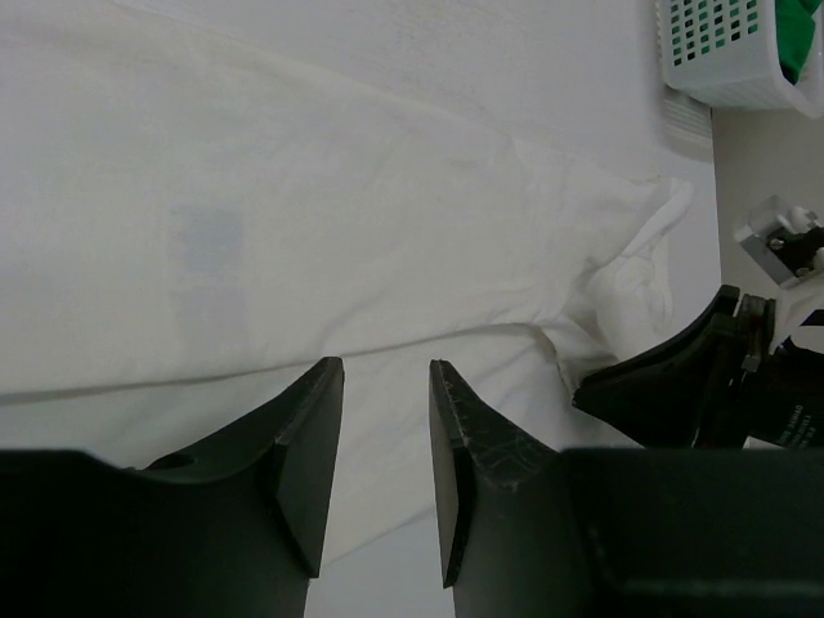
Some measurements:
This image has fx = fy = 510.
In this wrist-cam shot, is the cloth seen at (227, 209) on the left or the right side of the fingers?
1) left 2) right
Answer: 1)
What's the camera's distance to the cloth seen at (227, 209)?
1) 41 cm 2) 20 cm
Answer: 2)
